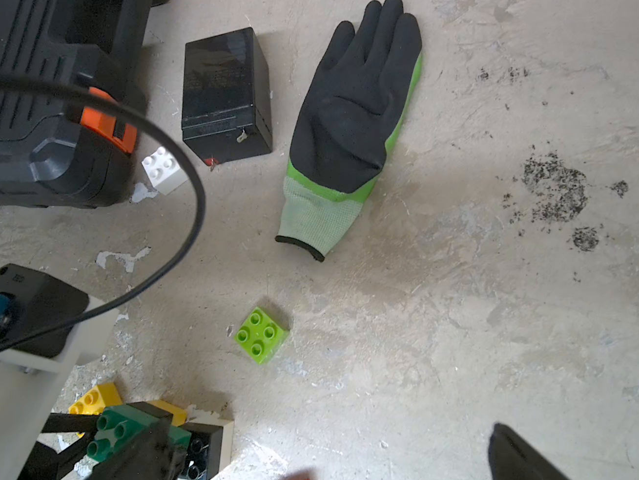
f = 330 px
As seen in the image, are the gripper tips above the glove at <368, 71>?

No.

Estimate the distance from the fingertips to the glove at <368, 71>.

29.8 cm.

